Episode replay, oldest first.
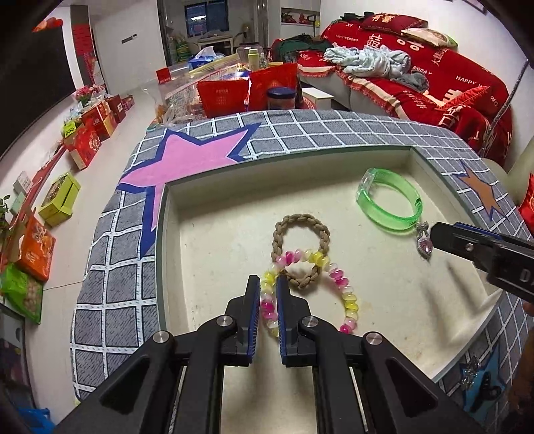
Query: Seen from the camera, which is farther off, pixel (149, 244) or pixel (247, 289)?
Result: pixel (149, 244)
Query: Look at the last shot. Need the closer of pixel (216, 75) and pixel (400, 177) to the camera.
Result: pixel (400, 177)
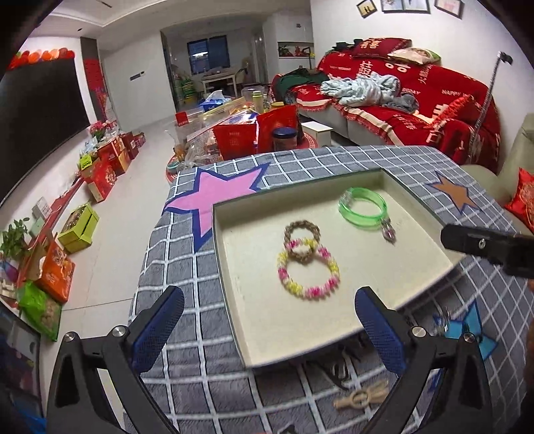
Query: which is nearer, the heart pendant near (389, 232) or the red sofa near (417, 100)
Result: heart pendant
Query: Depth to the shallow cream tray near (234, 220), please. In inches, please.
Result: 11.3
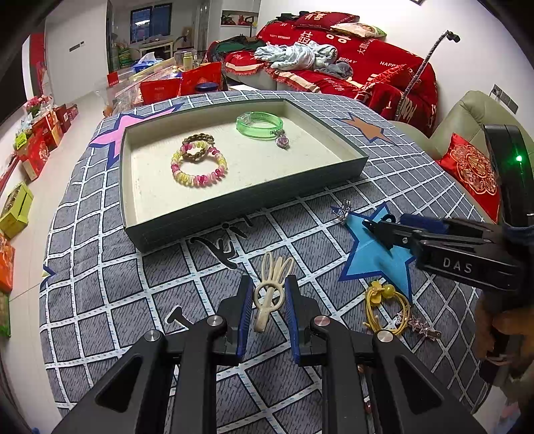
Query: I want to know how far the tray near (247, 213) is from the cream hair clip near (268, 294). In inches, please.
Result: 3.8
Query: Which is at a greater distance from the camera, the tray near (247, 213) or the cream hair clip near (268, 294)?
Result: tray
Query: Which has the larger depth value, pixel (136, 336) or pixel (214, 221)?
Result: pixel (214, 221)
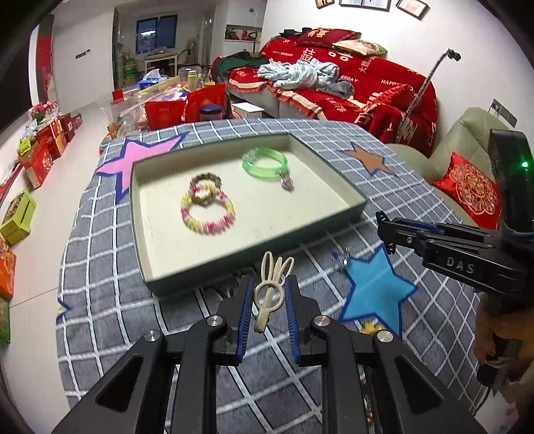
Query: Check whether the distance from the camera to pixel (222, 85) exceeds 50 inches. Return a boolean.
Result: false
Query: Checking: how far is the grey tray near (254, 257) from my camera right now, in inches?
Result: 8.1
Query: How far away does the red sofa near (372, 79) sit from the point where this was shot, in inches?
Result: 48.6
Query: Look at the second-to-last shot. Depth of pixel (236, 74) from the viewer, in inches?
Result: 68.9
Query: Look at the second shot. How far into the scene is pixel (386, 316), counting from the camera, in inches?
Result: 2.9
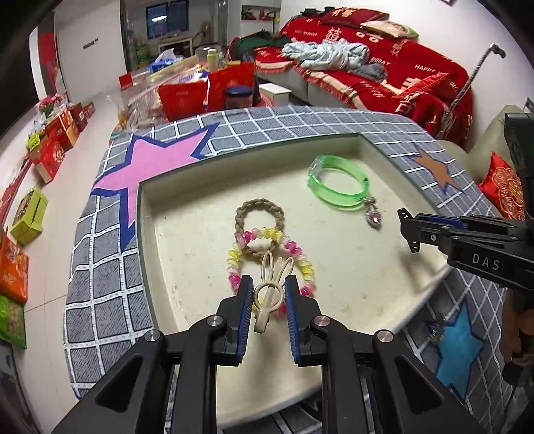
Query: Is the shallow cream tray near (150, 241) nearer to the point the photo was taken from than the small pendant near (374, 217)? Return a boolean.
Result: true
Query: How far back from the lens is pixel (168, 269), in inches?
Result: 6.3
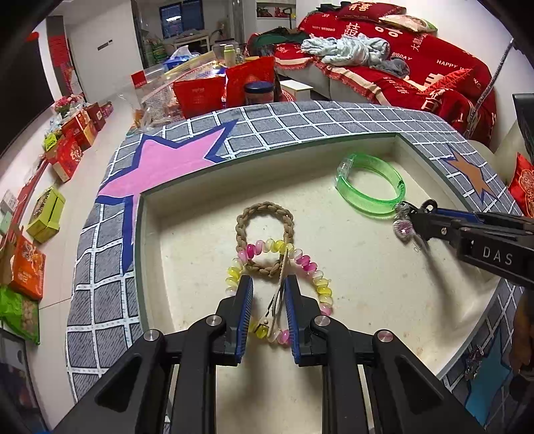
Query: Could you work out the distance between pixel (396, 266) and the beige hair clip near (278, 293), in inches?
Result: 3.8
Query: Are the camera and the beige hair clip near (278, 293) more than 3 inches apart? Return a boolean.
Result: true
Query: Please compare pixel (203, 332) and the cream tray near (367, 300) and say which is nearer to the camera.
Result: pixel (203, 332)
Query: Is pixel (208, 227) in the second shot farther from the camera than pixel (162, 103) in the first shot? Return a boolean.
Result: false
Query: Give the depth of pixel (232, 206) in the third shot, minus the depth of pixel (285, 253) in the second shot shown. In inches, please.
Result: -2.1
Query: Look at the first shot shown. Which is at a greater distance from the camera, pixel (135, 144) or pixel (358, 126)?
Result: pixel (135, 144)
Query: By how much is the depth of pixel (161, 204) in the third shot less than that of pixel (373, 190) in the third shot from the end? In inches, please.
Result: 6.2
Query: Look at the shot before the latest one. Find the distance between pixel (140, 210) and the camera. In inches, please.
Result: 6.2
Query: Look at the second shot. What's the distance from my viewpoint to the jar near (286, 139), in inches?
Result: 27.7
